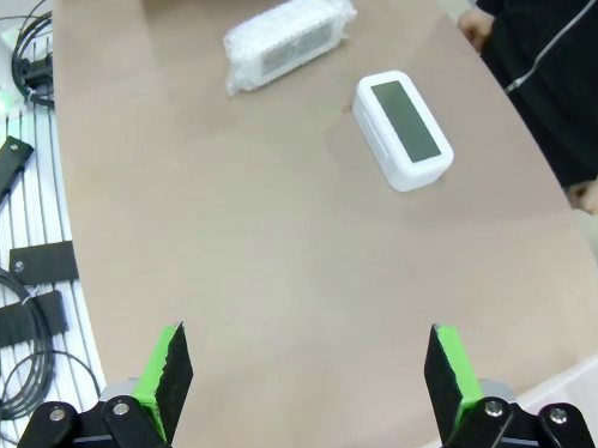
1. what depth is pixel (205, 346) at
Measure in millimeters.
415
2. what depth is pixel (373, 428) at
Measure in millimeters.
399
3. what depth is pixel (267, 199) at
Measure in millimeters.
475
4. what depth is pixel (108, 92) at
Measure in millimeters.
510
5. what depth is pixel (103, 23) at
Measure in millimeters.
554
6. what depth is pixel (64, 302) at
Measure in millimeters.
549
